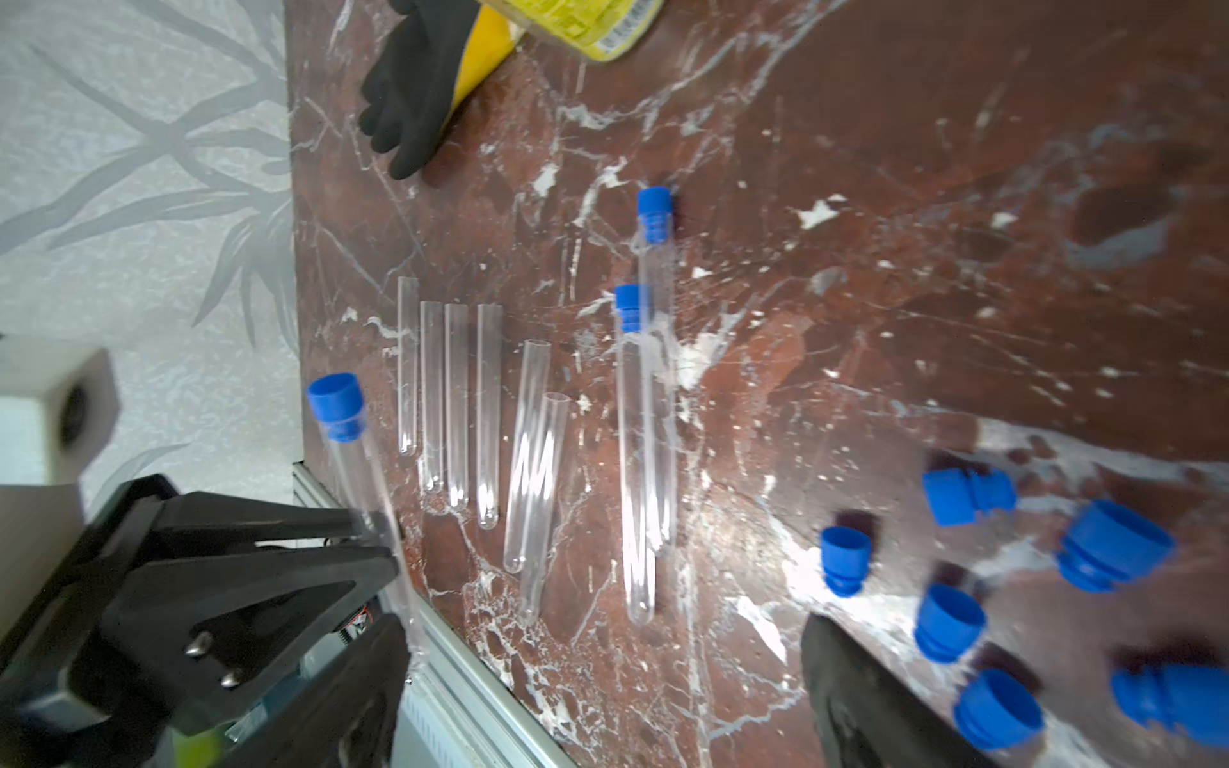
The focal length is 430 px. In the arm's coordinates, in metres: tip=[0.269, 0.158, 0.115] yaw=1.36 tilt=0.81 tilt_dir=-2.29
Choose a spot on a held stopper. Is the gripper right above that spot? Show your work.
Held stopper: pixel (337, 405)
Going straight down, the gripper lands at: (786, 500)
Error right in the picture ≈ -0.100 m
Error up in the picture ≈ 0.039 m
Picture right, in the arm's axes = (cos(yaw), sin(yaw)) = (cos(1.36), sin(1.36)) = (0.209, 0.978)
Picture up, in the arm's axes = (-sin(yaw), cos(yaw)) = (-0.978, 0.209)
Move = error right × picture right + error up × picture up = -0.100 × (0.209, 0.978) + 0.039 × (-0.978, 0.209) = (-0.059, -0.090) m
New position = tip + move = (0.269, 0.158) + (-0.059, -0.090) = (0.210, 0.068) m
Length of the move = √((-0.059)² + (-0.090)²) = 0.108 m
Lined up (within 0.02 m)? 0.108 ≥ 0.02, so no
